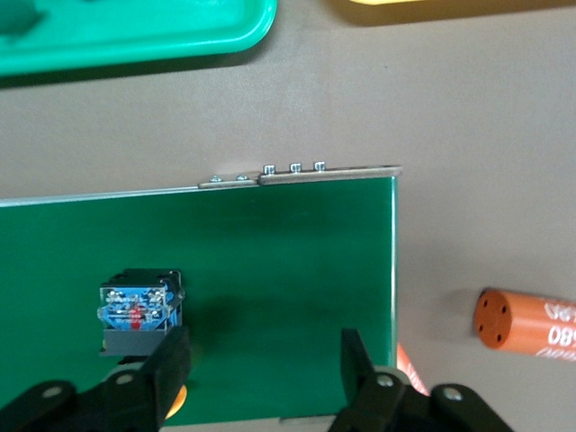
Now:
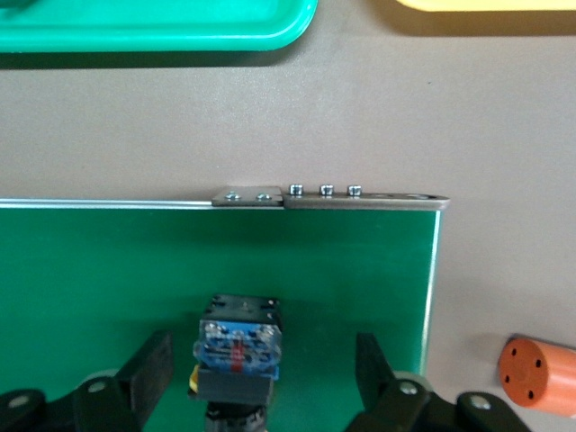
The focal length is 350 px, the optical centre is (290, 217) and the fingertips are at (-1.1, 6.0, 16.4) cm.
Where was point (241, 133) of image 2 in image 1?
[223, 127]
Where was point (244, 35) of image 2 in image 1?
[216, 40]
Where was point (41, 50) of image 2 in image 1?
[43, 69]
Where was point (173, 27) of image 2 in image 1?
[154, 38]
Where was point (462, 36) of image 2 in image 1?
[410, 22]
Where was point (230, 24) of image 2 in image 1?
[204, 31]
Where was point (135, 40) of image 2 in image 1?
[122, 54]
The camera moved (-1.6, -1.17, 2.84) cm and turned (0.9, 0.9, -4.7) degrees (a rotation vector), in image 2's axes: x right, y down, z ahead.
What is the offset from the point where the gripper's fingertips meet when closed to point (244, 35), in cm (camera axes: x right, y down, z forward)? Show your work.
Match in image 1: (216, 40)
Lens distortion: small
With the camera's turn undone = (216, 40) rotated by (-0.9, -0.9, 4.7) degrees = (225, 41)
Disparity in x = 225 − 244 = -19 px
Pixels from centre = 225 − 290 = -65 px
Depth = (focal length × move right − pixels from centre × move ahead) / disparity = (350 × (-1.6) − (-65) × 2.84) / (-19) = (-560 − (-184.6)) / (-19) = -375.4 / (-19) = 19.8 cm
Right of the camera ≈ -2.6 cm
Down from the camera ≈ -10.5 cm
Offset = (right, down, depth) − fingertips = (-2.6, -10.5, 19.8) − (-1.1, 6.0, 16.4) = (-1.5, -16.5, 3.4) cm
Between the fingers? no
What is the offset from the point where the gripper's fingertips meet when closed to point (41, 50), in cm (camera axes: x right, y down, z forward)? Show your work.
Match in image 1: (43, 69)
Lens distortion: small
With the camera's turn undone = (43, 69) rotated by (-0.9, -0.9, 4.7) degrees = (49, 54)
Disparity in x = 49 − 41 = 8 px, too small to triangulate
Estimated depth ≈ 19.0 cm
Right of the camera ≈ -13.7 cm
Down from the camera ≈ -9.2 cm
Offset = (right, down, depth) − fingertips = (-13.7, -9.2, 19.0) − (-1.1, 6.0, 16.4) = (-12.6, -15.2, 2.6) cm
Between the fingers? no
